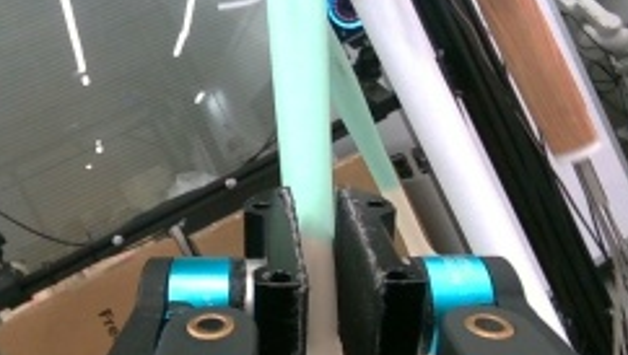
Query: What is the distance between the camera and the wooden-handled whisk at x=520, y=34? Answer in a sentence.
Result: Measured from the camera, the wooden-handled whisk at x=520, y=34 is 0.7ft away.
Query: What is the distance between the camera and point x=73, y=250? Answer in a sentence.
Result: Measured from the camera, point x=73, y=250 is 3.3ft away.
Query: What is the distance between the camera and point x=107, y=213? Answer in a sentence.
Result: Measured from the camera, point x=107, y=213 is 8.1ft away.
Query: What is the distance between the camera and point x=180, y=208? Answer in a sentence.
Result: Measured from the camera, point x=180, y=208 is 3.6ft away.
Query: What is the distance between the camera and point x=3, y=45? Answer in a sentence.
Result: Measured from the camera, point x=3, y=45 is 7.8ft away.
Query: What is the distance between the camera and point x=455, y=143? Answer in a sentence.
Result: Measured from the camera, point x=455, y=143 is 0.7ft away.
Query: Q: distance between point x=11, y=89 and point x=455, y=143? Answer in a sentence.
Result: The Euclidean distance from point x=11, y=89 to point x=455, y=143 measures 8.5ft.
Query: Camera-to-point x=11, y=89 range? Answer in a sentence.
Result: In camera coordinates, point x=11, y=89 has a depth of 7.8ft.
